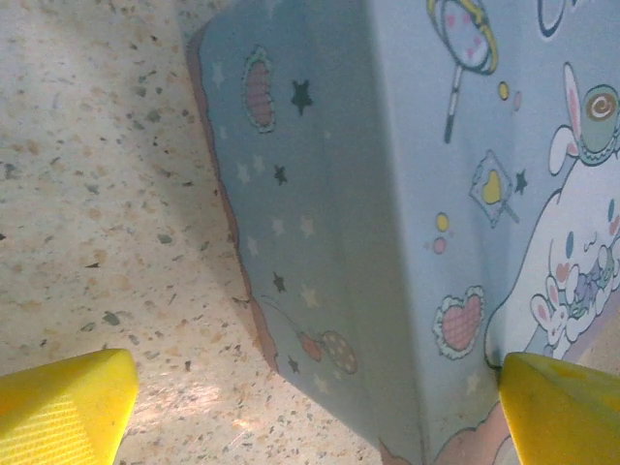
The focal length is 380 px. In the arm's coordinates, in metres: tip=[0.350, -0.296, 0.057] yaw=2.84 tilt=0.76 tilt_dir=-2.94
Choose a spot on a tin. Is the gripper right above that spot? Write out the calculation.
Tin: pixel (387, 193)
Going straight down, the gripper lands at: (315, 370)
Error right in the picture: about -0.007 m (measured parallel to the ground, though from here the point appears right of the landing spot)
Error up in the picture: about 0.045 m
Picture right, in the arm's axes = (cos(yaw), sin(yaw)) = (cos(2.84), sin(2.84)) = (-0.955, 0.297)
Picture up, in the arm's axes = (-sin(yaw), cos(yaw)) = (-0.297, -0.955)
Move = error right * picture right + error up * picture up = -0.007 * (-0.955, 0.297) + 0.045 * (-0.297, -0.955) = (-0.007, -0.045) m
Target = tip + move = (0.350, -0.296) + (-0.007, -0.045) = (0.343, -0.341) m
Length of the move = sqrt((-0.007)^2 + (-0.045)^2) = 0.046 m
Lined up (within 0.02 m)? 0.046 >= 0.02, so no
